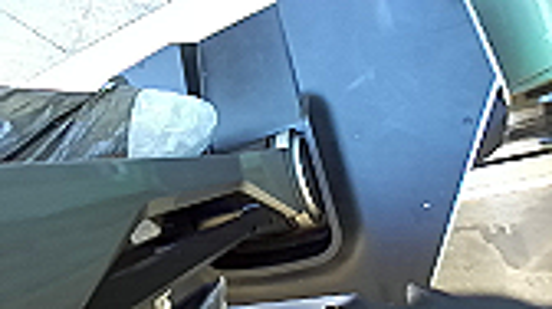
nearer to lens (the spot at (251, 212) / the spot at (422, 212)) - the spot at (251, 212)
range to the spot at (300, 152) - 33.8cm
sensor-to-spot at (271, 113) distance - 45.7cm
